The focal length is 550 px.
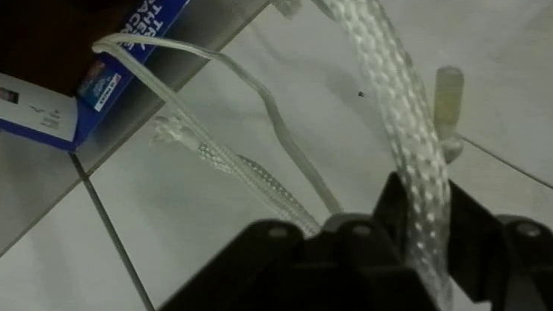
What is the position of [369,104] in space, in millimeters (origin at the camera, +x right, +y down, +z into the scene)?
(80, -44, 465)

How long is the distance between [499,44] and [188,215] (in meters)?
0.310

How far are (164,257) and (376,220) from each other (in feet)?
1.295

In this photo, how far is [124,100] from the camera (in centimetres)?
67.3

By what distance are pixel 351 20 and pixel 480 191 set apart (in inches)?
10.19

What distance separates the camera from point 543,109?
37.6cm

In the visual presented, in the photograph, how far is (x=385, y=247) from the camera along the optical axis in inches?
4.70

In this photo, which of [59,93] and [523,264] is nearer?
[523,264]

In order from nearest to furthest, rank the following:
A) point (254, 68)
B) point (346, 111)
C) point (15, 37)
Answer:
point (346, 111)
point (254, 68)
point (15, 37)

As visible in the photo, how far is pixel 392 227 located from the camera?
0.126 m

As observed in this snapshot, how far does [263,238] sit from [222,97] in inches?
18.45

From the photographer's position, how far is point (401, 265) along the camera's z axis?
11.1cm

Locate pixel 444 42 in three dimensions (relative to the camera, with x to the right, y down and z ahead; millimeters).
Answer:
(144, -97, 457)

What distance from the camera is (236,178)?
19.99 inches

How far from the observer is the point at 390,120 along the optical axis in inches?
5.76

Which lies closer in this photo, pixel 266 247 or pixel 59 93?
pixel 266 247

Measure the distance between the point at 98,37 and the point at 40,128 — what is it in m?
0.172

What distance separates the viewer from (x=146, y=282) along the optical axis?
1.635ft

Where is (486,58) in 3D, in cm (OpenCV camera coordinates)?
(16.8, -7.8, 42.5)

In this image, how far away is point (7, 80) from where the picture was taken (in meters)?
0.582

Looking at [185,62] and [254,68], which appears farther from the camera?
[185,62]

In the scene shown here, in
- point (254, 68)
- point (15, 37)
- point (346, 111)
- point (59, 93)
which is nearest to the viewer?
point (346, 111)

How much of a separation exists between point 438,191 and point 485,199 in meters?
0.240
